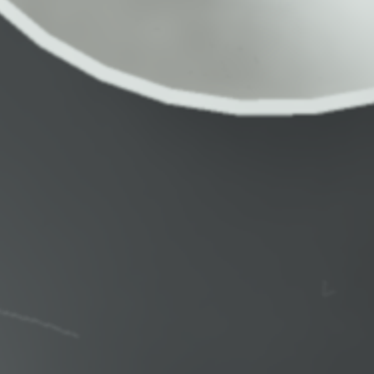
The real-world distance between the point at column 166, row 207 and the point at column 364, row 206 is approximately 2 inches.
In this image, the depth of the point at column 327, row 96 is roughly 7 inches.
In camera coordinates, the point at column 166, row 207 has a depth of 8 inches.
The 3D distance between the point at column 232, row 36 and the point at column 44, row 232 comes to 3 inches.
